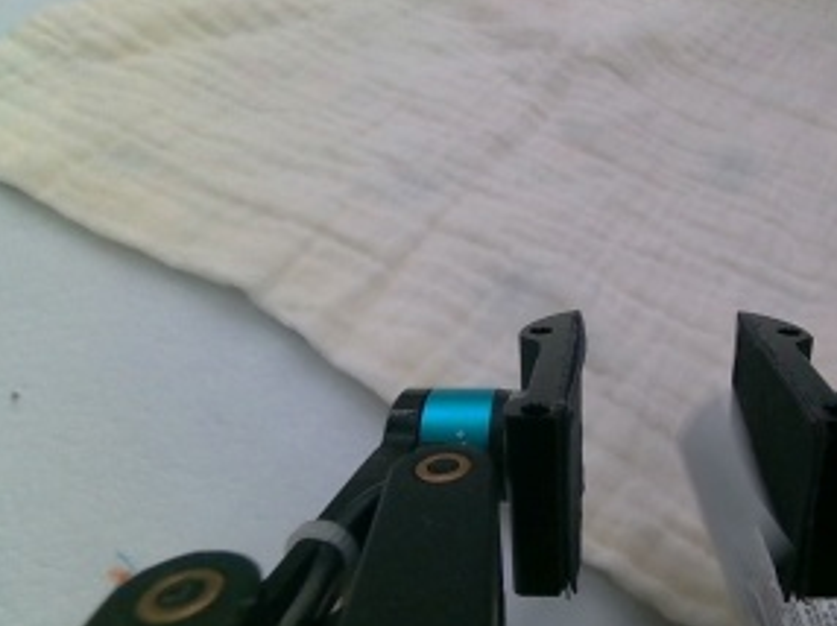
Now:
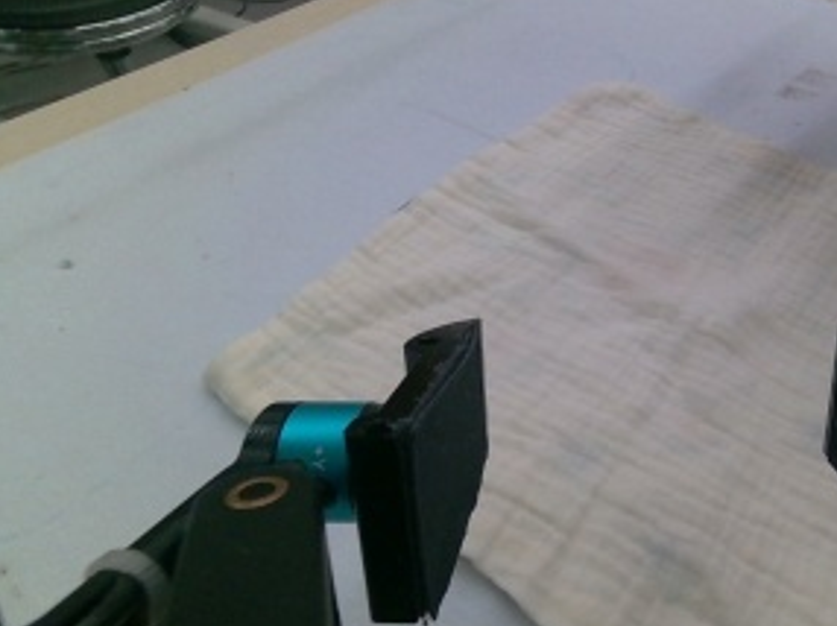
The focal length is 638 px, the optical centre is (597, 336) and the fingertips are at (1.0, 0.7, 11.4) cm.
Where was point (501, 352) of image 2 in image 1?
[328, 83]
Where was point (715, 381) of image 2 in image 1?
[600, 109]
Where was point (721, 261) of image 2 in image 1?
[619, 2]
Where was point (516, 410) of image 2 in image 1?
[335, 138]
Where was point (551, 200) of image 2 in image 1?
out of view
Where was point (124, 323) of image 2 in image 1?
out of view
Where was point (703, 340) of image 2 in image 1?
[588, 67]
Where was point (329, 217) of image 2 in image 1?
out of view
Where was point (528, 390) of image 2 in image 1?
[355, 118]
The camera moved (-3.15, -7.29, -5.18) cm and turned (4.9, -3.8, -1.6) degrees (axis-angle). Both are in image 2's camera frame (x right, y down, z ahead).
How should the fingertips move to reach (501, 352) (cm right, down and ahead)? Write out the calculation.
Match in image 1: (328, 83)
Lens distortion: small
Corrected for the turn = (328, 83) rotated by (-4.9, 3.8, 1.6) degrees = (390, 143)
Shift in y = 143 - 352 = -209 px
Pixels from centre = 143 - 336 = -193 px
Depth = (focal length * move down - pixels from centre * move ahead) / shift = (638 * (-7.29) - (-193) * (-5.18)) / (-209) = (-4651.02 - 999.74) / (-209) = -5650.76 / (-209) = 27.0 cm
Right of the camera = (x - centre x) * depth / focal length = (501 - 597) * 27.0 / 638 = -4.1 cm
Down from the camera = (y - centre y) * depth / focal length = (352 - 336) * 27.0 / 638 = 0.7 cm
Offset = (right, down, depth) - fingertips = (-4.1, 0.7, 27.0) - (1.0, 0.7, 11.4) = (-5.1, 0.0, 15.6) cm
Is that point where the fingertips would close? no
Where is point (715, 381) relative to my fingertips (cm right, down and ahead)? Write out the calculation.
Match in image 1: (600, 109)
Lens distortion: small
Corrected for the turn = (600, 109) rotated by (-4.9, 3.8, 1.6) degrees = (647, 169)
Shift in y = 169 - 381 = -212 px
Pixels from centre = 169 - 336 = -167 px
Depth = (focal length * move down - pixels from centre * move ahead) / shift = (638 * (-7.29) - (-167) * (-5.18)) / (-212) = (-4651.02 - 865.06) / (-212) = -5516.08 / (-212) = 26.0 cm
Right of the camera = (x - centre x) * depth / focal length = (715 - 597) * 26.0 / 638 = 4.8 cm
Down from the camera = (y - centre y) * depth / focal length = (381 - 336) * 26.0 / 638 = 1.8 cm
Offset = (right, down, depth) - fingertips = (4.8, 1.8, 26.0) - (1.0, 0.7, 11.4) = (3.8, 1.1, 14.6) cm
Is that point where the fingertips would close? no
